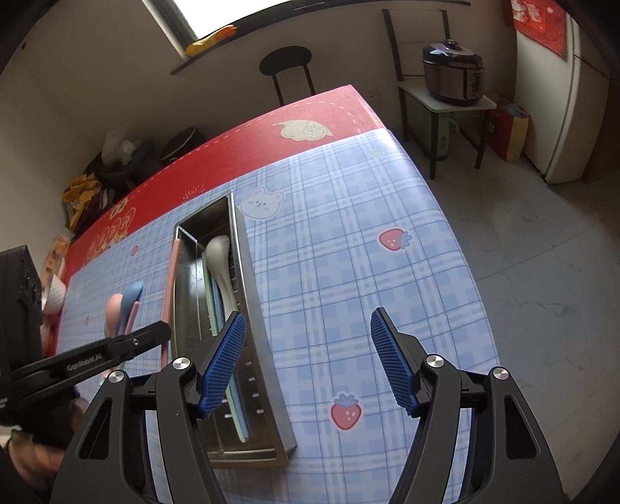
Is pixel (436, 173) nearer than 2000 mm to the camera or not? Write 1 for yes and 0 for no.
1
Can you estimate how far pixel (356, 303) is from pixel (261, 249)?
121 mm.
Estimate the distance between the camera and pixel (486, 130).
808 mm.
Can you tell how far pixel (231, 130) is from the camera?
460 mm.
